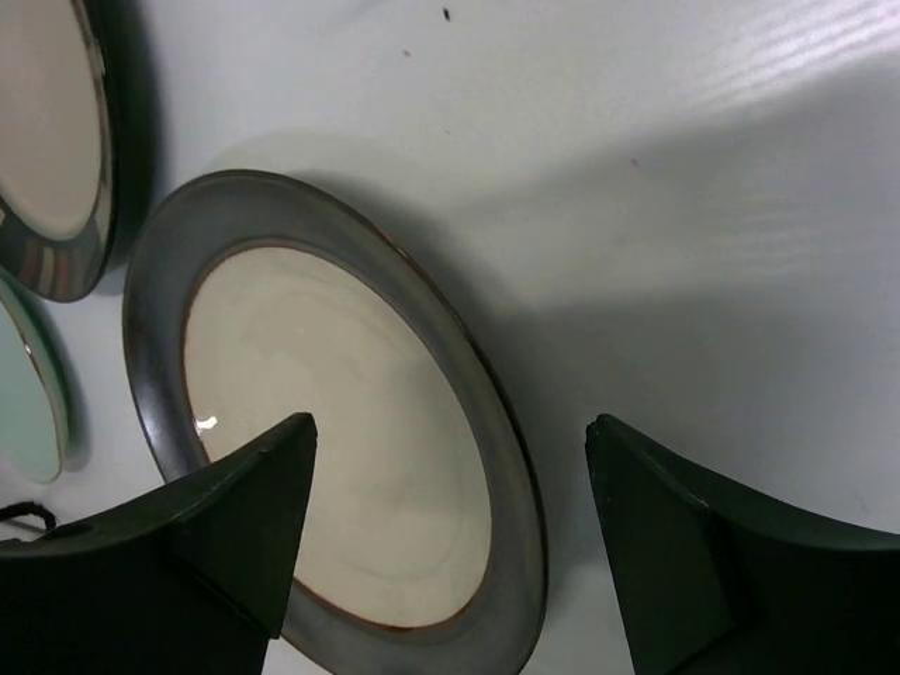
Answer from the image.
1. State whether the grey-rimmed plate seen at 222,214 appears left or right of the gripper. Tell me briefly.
Left, no doubt.
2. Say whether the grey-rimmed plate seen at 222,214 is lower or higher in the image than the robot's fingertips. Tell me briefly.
The grey-rimmed plate seen at 222,214 is higher in the image.
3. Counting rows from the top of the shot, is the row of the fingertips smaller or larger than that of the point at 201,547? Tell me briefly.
The row number is smaller for the fingertips.
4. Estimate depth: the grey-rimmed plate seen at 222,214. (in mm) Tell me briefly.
I'd estimate 204 mm.
